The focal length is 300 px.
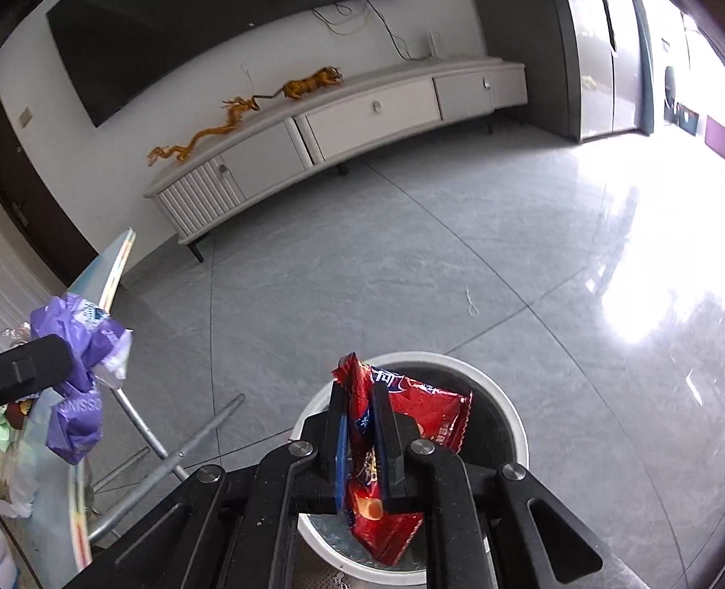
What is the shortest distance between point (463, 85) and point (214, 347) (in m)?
1.43

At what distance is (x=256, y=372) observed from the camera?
2.309ft

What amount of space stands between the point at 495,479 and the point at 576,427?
0.54m

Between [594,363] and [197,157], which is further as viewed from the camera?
[197,157]

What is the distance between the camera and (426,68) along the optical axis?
95.3cm

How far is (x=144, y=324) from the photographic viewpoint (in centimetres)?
102.1

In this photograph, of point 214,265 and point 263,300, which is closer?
point 263,300

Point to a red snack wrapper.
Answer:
(410, 404)

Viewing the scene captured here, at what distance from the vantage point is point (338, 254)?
0.91 metres

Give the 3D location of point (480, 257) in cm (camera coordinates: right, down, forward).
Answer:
(31.4, -10.1, 75.0)

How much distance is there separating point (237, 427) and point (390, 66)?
1.57m

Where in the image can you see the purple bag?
(79, 356)

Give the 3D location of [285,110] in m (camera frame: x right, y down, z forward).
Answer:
(-0.276, -0.688, 0.923)

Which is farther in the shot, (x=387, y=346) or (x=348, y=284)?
(x=348, y=284)

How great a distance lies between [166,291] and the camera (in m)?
1.12

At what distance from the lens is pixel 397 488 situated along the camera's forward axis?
65 mm

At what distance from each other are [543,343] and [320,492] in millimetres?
628

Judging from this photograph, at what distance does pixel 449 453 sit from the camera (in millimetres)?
75

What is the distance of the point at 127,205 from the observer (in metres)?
1.08

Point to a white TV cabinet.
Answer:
(361,119)
